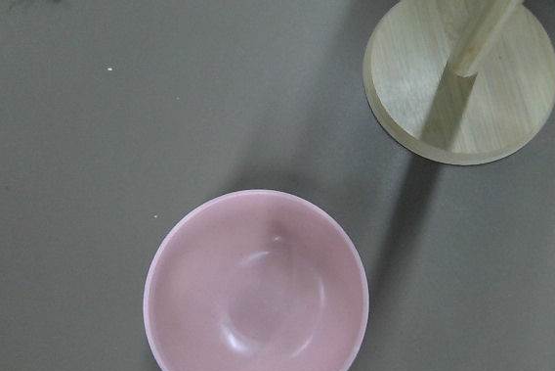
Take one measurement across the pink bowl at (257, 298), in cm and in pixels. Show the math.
True size ≈ 13.6 cm
Opposite edges: (144, 304), (367, 304)
Size in pixels = 367 - 144 = 223 px
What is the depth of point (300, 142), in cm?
35.1
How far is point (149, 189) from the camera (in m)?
0.345
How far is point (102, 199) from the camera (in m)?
0.343
